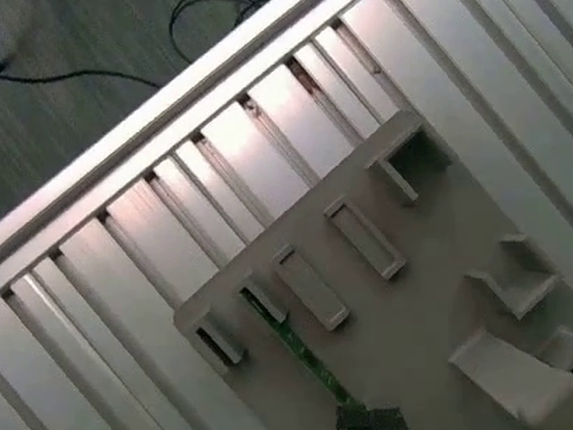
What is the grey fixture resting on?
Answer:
A silver, grooved metal surface
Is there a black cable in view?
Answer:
Yes, at the top left
Find the depth of the grey fixture plate at <434, 297>. [centimeters]
Answer:
about 35.3 cm
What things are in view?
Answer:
A grey plate with raised slots, a green strip, a slotted metal surface and black cables
